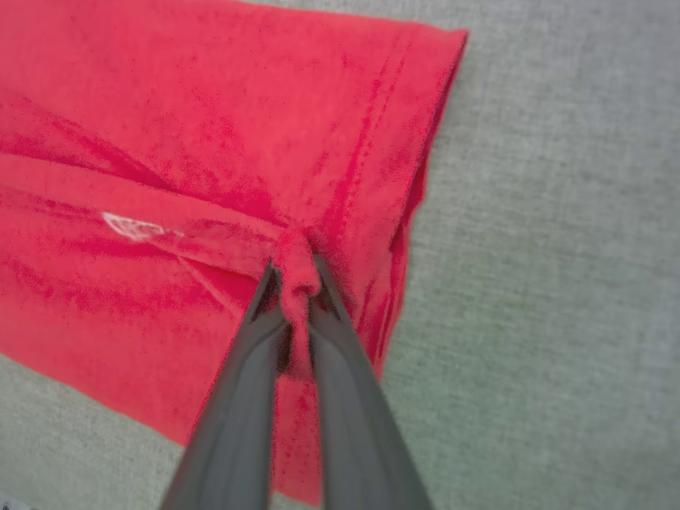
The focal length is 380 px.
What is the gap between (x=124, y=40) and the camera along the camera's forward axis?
116 mm

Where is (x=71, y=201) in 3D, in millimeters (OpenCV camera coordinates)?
(-91, -18, 113)

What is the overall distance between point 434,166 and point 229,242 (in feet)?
0.215

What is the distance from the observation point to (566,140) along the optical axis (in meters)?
0.109

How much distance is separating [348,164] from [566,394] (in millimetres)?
86

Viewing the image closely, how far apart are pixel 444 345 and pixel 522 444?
33 millimetres

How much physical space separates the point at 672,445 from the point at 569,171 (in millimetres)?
77

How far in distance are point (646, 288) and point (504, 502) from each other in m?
0.069

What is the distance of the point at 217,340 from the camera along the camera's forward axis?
116 mm

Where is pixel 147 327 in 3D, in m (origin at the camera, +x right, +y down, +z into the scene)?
(-0.065, 0.025, 0.118)

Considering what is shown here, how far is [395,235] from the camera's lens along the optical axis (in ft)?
0.359

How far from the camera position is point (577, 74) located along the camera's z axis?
4.36 inches

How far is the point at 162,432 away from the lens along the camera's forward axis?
119 millimetres

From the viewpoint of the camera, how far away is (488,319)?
0.108 meters

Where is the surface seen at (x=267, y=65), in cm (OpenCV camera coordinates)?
(-2.3, -6.1, 11.4)

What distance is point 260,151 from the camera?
113 mm

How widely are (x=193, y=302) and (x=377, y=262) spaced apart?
6.1 cm

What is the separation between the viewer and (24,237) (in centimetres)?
12.0
